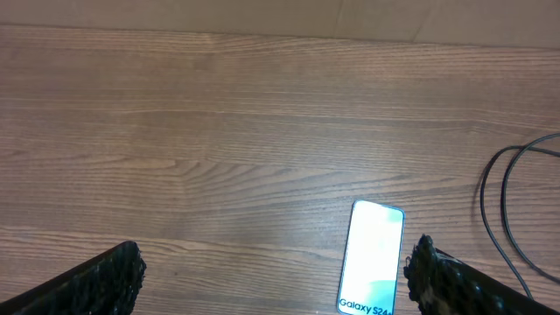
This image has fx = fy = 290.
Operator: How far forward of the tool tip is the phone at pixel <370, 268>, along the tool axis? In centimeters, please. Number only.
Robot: 22.0
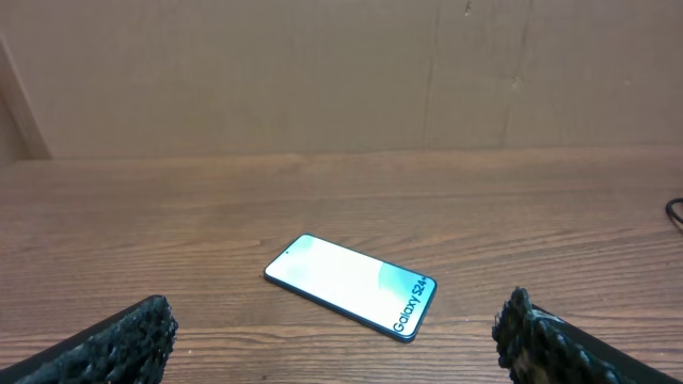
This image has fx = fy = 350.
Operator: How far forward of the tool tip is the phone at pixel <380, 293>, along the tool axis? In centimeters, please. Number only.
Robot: 17.3
